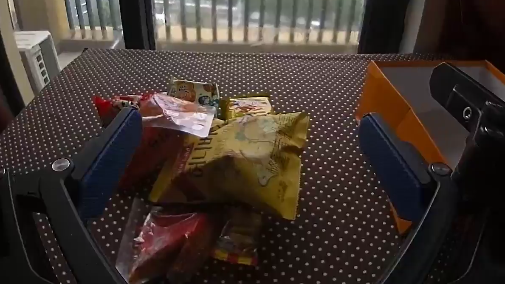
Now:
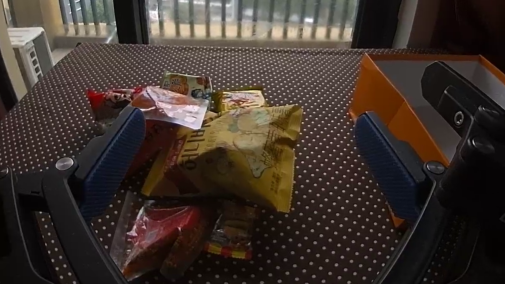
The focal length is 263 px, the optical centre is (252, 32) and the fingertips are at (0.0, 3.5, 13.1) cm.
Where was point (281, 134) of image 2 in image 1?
[287, 142]
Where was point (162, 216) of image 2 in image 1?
[169, 223]
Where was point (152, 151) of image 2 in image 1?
[159, 158]
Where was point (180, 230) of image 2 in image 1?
[187, 237]
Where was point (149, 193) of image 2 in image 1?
[156, 199]
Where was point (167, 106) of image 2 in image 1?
[174, 114]
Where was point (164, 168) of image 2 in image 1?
[171, 175]
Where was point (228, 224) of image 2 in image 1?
[234, 231]
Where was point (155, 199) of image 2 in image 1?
[162, 205]
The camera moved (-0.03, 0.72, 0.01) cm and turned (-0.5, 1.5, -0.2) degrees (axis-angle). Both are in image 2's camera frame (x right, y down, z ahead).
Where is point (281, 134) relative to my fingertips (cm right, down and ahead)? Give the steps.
Match in image 1: (287, 142)
Lens distortion: small
Corrected for the turn = (287, 142) rotated by (0.5, -1.5, 0.2) degrees = (280, 139)
Shift in y = 139 − 134 = 5 px, too small to triangulate
Estimated depth ≈ 25.6 cm
Right of the camera ≈ 3.0 cm
Down from the camera ≈ 10.5 cm
From the fingertips = (right, down, depth) − fingertips = (3.0, 10.5, 25.6) − (0.0, 3.5, 13.1) = (3.0, 7.0, 12.5) cm
If I closed now, would that point be between the fingertips? no
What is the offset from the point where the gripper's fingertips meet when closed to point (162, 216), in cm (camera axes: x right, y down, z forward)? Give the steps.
Match in image 1: (169, 223)
Lens distortion: too large to triangulate
Estimated depth ≈ 20.4 cm
Right of the camera ≈ -9.0 cm
Down from the camera ≈ 18.4 cm
From the fingertips = (right, down, depth) − fingertips = (-9.0, 18.4, 20.4) − (0.0, 3.5, 13.1) = (-9.0, 14.9, 7.3) cm
If I closed now, would that point be between the fingertips? no
